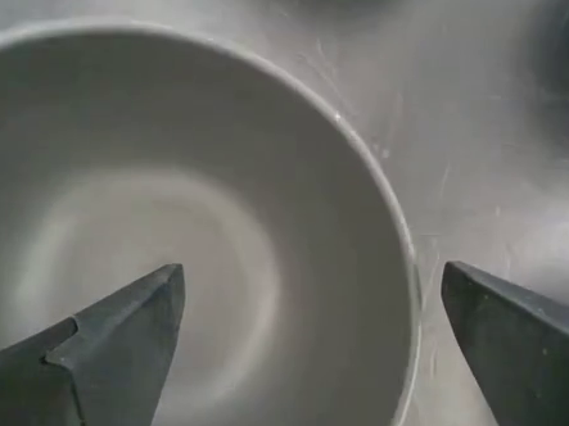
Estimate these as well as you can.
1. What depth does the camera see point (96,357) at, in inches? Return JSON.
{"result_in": 2.5}
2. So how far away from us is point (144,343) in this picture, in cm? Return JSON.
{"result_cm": 8.1}
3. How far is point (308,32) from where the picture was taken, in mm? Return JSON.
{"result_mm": 189}
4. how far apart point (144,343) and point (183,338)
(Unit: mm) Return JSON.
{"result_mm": 107}
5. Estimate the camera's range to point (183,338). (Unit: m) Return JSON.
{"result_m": 0.183}
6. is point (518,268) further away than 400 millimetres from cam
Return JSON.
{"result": false}
